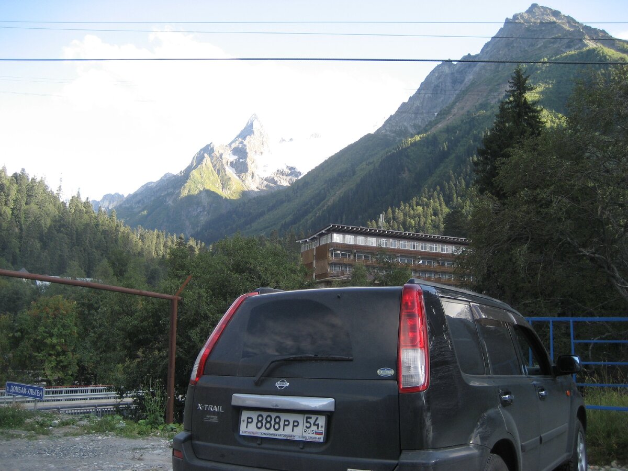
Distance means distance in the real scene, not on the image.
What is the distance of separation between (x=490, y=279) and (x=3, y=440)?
77.5 ft

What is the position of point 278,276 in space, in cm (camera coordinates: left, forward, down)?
(213, 3186, 248)

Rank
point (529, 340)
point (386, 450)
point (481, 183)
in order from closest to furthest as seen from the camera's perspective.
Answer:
point (386, 450), point (529, 340), point (481, 183)

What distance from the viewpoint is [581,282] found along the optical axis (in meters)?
22.5

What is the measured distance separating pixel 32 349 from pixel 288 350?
2064 inches

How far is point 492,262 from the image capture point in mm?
23625

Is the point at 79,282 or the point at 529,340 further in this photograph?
the point at 79,282

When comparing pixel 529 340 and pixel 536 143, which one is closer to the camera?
pixel 529 340

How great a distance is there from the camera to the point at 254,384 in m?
3.13

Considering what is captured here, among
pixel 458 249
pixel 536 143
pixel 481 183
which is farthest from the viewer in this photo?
pixel 481 183

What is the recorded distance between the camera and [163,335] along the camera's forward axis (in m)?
30.9

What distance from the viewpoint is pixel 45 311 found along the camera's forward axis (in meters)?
41.1

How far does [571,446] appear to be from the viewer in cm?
486

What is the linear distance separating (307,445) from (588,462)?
517 centimetres

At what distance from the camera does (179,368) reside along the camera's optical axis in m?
27.5

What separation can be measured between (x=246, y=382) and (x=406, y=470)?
3.50ft

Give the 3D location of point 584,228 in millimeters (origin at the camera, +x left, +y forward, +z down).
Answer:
(-11494, 22484, -300)

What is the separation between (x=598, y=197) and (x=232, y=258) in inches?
805

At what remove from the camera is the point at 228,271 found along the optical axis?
30984mm

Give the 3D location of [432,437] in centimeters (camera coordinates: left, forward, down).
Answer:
(-60, 268, 102)

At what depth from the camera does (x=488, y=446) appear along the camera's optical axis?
9.79 feet

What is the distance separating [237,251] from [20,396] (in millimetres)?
25351

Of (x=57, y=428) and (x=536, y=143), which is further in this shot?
(x=536, y=143)
